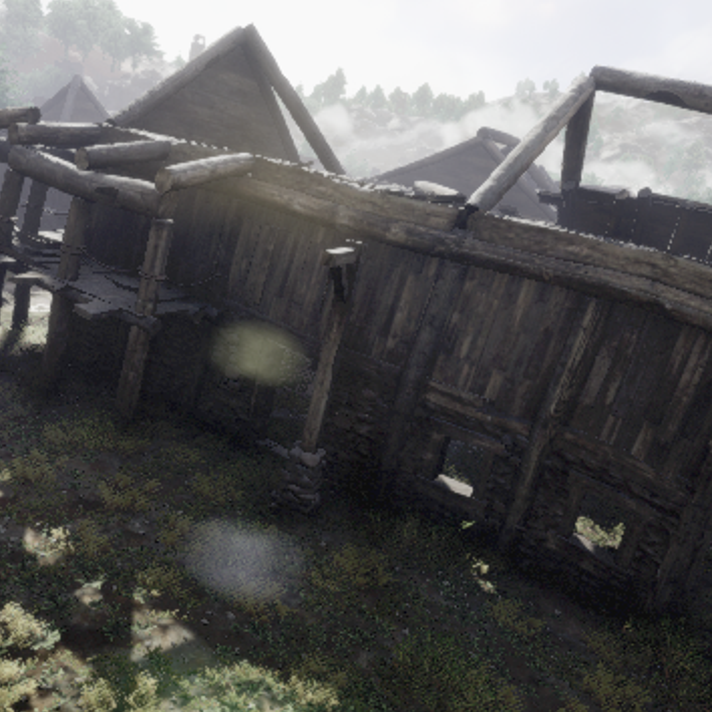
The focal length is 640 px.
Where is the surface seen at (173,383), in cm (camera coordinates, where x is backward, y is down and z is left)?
(-1477, 64, 433)

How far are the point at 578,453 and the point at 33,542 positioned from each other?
8706 mm

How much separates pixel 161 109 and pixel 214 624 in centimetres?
1387

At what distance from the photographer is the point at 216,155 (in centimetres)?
1385

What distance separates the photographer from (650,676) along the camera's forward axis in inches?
373

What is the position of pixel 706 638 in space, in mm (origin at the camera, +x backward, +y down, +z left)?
(-10886, 4600, -5556)

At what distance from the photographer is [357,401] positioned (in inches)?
504

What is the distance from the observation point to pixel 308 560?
9951 mm

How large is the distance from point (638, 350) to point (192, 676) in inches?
320

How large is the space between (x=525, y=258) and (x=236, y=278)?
5.81m

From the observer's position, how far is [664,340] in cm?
1066

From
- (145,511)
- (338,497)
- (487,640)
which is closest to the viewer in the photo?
(487,640)

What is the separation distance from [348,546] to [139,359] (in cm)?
554

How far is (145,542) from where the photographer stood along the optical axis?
934 centimetres

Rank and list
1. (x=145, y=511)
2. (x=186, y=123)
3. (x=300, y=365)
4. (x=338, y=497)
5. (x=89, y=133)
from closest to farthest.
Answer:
(x=145, y=511) < (x=338, y=497) < (x=89, y=133) < (x=186, y=123) < (x=300, y=365)

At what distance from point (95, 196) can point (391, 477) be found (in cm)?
794

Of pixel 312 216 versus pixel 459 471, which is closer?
pixel 312 216

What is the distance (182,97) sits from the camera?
1764 cm

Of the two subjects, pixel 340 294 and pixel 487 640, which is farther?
pixel 340 294

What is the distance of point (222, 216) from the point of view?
13858 mm

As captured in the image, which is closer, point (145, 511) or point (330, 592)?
point (330, 592)

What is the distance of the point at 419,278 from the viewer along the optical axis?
12.2m

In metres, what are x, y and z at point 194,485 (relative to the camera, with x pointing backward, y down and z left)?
(-11.07, 2.33, 2.92)
